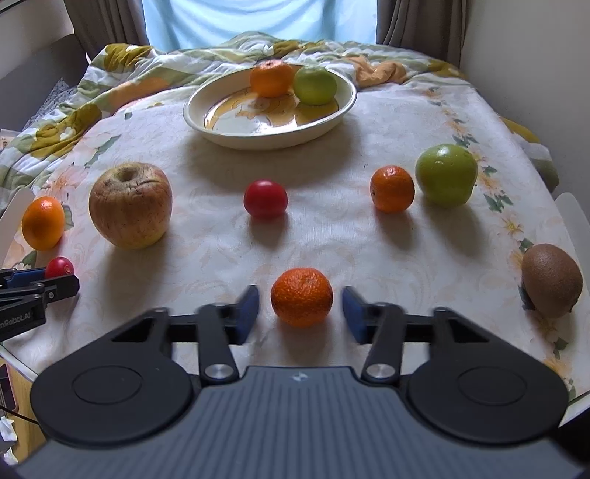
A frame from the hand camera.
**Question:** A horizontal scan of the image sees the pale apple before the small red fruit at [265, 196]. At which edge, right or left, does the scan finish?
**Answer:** right

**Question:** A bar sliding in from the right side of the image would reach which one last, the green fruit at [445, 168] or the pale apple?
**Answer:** the pale apple

